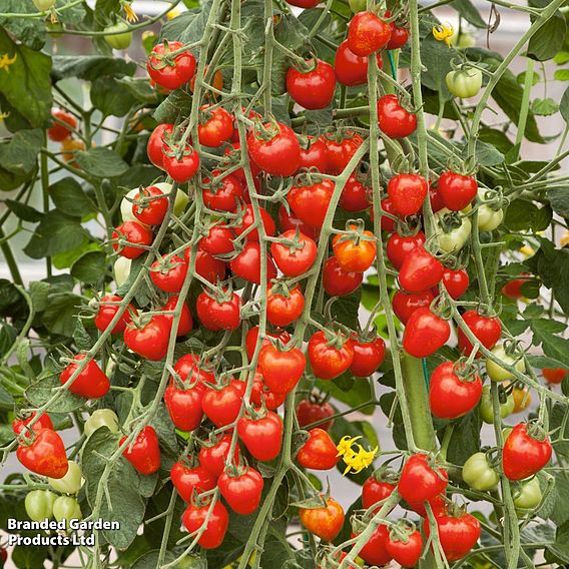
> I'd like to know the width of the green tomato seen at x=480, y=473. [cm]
2.5 cm
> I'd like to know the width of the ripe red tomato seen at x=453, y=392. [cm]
3.3 cm
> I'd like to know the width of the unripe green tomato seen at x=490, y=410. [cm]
2.4 cm
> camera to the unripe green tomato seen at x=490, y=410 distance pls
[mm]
925 mm
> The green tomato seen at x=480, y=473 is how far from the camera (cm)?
85.2 cm
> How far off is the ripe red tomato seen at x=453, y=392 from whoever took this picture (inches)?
31.9 in
